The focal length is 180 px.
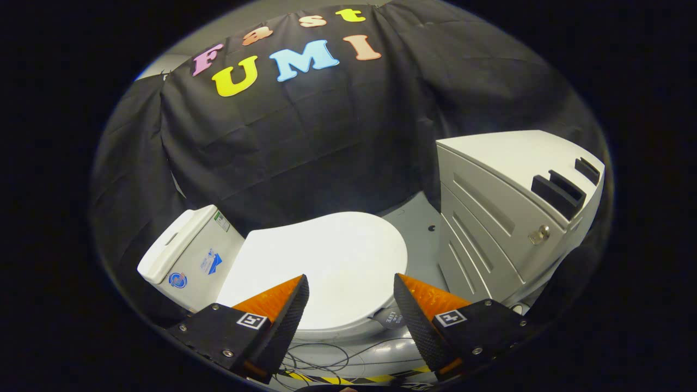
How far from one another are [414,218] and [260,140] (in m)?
1.02

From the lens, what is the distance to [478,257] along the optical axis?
0.27 metres

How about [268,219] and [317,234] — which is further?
[268,219]

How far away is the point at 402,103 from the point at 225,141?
105.6 cm

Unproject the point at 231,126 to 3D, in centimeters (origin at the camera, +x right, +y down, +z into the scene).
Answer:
(-67.8, -49.1, 73.4)

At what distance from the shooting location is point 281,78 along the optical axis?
2.189ft

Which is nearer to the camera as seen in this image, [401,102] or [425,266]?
[425,266]

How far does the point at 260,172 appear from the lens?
2.935 ft

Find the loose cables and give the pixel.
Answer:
(326,356)

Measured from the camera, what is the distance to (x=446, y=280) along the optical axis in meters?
0.51

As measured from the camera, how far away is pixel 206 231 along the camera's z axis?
0.33 meters

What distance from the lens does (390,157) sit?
1.02 metres

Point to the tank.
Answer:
[188, 253]

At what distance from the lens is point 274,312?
8.2cm

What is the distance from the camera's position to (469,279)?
0.32m

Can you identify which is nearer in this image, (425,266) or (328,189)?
(425,266)

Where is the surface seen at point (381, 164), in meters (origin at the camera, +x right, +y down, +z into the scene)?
(0.166, -0.266, 1.024)

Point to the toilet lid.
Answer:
[326,267]

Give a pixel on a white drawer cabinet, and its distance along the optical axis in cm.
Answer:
[506, 218], 17.6 cm

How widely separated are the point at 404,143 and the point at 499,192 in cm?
91.0

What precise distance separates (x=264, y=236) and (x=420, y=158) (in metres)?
1.03
